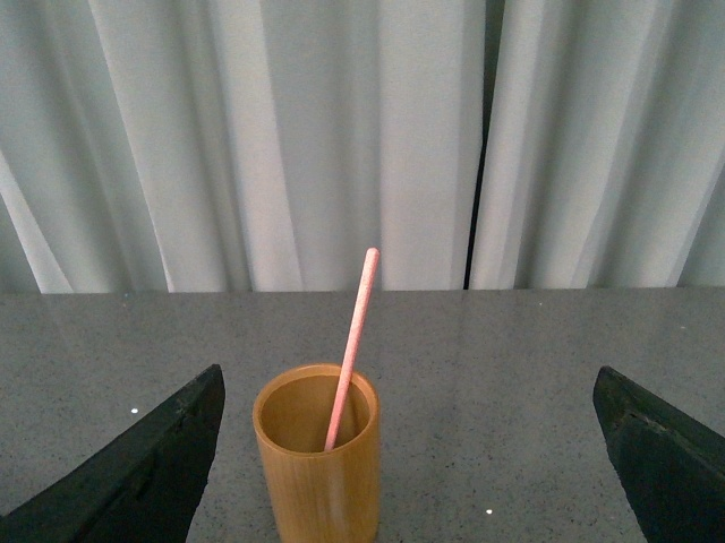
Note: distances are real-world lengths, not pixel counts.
I want to know how far the point at (23,137) is from the point at (517,369). Reply in plain English.
Answer: It's about 65.5 centimeters.
Measured from the camera, is the point at (570,180) farther than the point at (692,491)?
Answer: yes
How far away does the point at (517,369) sit from the point where this was shot? Reply in plain English.
Answer: I'd say 51.5 centimeters.
Range to the point at (352,240)? Reply in plain English.
Answer: Roughly 65.9 centimeters from the viewpoint.
Is it the point at (67,490) or the point at (23,137) that's farther from the camera? Reply in plain English.
Answer: Probably the point at (23,137).
